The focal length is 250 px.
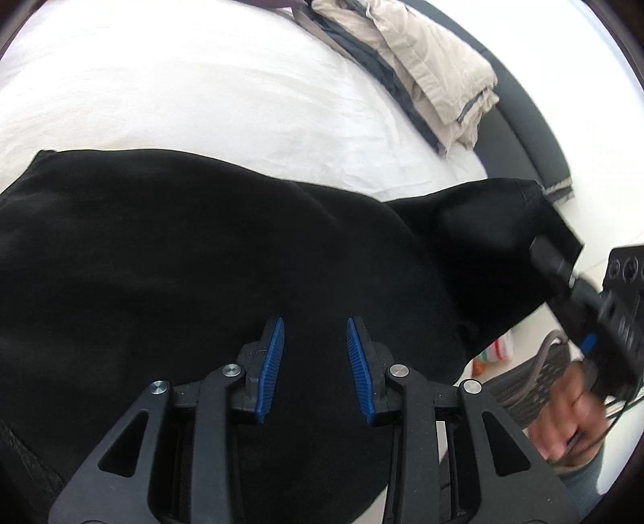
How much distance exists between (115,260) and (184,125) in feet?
0.389

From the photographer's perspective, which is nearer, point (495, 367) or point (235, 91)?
point (235, 91)

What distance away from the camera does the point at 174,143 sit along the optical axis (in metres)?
0.137

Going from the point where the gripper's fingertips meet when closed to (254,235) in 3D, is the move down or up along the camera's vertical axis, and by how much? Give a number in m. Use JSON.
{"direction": "up", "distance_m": 0.049}

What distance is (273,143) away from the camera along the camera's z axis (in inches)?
8.00

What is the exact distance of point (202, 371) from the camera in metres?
0.101

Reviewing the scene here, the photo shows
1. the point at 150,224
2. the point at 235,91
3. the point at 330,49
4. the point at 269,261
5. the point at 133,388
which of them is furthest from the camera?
the point at 330,49

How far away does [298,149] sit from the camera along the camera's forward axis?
0.222m

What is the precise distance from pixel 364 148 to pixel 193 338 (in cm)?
32.5

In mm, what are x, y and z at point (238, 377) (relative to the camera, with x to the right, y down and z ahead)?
(-25, 38, 70)

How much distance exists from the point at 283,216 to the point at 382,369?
0.111 metres

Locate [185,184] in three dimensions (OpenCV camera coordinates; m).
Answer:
(-0.075, -0.043, 0.121)

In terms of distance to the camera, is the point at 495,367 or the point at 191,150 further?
the point at 495,367

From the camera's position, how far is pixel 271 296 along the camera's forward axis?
136 mm

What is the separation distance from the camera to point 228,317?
0.389 ft

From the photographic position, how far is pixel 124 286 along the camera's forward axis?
3.49 inches

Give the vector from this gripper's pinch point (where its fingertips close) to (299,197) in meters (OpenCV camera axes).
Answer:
(-0.013, -0.078, 0.036)

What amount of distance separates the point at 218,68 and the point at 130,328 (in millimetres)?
273

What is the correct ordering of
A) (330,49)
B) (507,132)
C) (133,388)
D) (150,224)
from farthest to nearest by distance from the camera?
1. (507,132)
2. (330,49)
3. (150,224)
4. (133,388)

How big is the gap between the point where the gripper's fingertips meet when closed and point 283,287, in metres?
0.030

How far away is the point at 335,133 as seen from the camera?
0.292m

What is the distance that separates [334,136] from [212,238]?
0.227 metres

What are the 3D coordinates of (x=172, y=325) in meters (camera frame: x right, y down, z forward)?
(-0.070, 0.031, 0.101)

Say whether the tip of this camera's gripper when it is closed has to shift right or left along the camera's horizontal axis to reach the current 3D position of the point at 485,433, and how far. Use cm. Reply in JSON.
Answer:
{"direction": "right", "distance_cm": 4.6}

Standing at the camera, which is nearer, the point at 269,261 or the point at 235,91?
the point at 269,261

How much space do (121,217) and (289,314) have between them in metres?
0.106

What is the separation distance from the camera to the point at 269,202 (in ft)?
0.500
